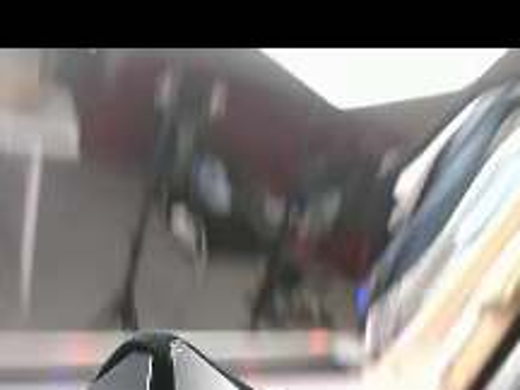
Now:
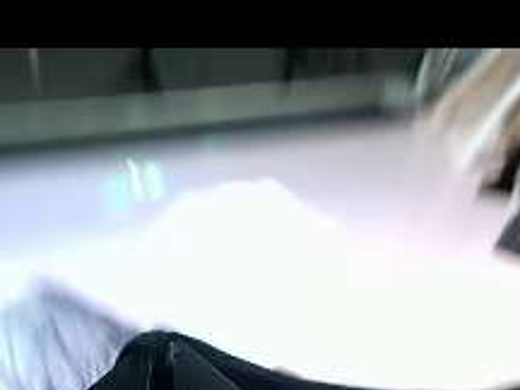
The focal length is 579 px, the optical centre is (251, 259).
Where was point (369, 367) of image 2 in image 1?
out of view
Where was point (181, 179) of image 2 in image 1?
hidden
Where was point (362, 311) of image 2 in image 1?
out of view
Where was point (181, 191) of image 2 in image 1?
out of view
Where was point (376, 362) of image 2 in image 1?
out of view
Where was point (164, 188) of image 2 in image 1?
out of view
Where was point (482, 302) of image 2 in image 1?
out of view
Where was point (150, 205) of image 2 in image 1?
out of view
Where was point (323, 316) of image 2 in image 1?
out of view
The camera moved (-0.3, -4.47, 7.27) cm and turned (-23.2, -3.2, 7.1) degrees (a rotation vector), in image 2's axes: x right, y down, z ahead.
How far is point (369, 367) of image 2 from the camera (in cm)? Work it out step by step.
In image 1: out of view, so can't triangulate
Estimated depth ≈ 68.5 cm
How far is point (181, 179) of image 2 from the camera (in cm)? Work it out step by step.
In image 1: hidden, so can't triangulate
Estimated depth ≈ 88.3 cm
